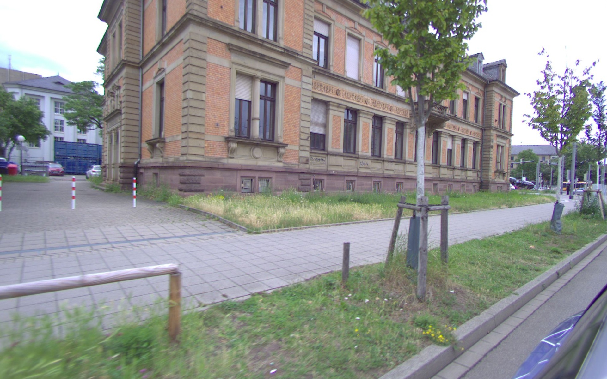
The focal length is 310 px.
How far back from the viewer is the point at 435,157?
2499 cm

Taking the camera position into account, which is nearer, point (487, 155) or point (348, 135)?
point (348, 135)

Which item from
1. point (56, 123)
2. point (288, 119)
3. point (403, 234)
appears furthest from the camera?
point (56, 123)

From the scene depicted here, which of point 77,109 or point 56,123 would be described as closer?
point 77,109

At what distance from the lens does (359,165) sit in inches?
744

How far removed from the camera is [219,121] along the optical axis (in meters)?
12.3

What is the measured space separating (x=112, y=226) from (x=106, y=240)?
134 cm

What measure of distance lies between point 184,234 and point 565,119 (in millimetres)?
10406

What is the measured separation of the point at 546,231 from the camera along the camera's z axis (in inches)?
360

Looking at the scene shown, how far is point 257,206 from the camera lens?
985 centimetres

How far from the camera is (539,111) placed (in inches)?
360

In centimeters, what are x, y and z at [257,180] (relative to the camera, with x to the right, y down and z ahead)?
(-178, -23, 1342)

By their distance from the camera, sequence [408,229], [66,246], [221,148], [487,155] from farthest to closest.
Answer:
[487,155] > [221,148] > [408,229] > [66,246]

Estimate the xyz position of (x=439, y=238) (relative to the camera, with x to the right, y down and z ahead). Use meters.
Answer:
(3.35, 1.21, 7.47)

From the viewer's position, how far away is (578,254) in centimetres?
660

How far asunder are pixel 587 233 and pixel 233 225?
1045 cm

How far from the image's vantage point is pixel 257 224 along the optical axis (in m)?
7.62

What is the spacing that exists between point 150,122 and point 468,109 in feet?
88.0

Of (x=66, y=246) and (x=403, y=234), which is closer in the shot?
(x=66, y=246)

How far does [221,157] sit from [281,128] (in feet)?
10.7

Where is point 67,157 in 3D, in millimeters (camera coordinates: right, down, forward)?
(-38466, -4555, 52053)

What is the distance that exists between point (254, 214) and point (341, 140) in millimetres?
10806

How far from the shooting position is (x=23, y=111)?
4696 cm
